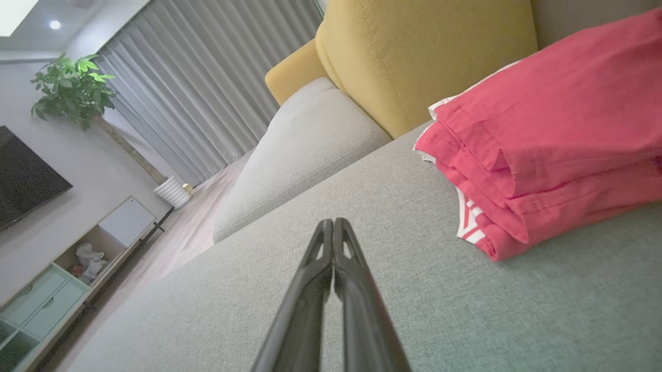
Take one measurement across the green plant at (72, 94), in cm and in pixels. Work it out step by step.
Real size: about 64.0 cm
Edges: (72, 122), (74, 61)
Size in pixels = sqrt((74 - 72)^2 + (122 - 61)^2) = 61 px
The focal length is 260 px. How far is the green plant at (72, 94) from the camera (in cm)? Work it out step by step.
Distance from the camera = focal length * real size / size in pixels = 260 * 64.0 / 61 = 272.8 cm
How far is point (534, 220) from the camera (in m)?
0.143
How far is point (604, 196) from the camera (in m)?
0.136
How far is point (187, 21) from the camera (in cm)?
301.8
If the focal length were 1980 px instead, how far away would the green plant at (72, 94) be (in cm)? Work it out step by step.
Distance from the camera = focal length * real size / size in pixels = 1980 * 64.0 / 61 = 2077.4 cm
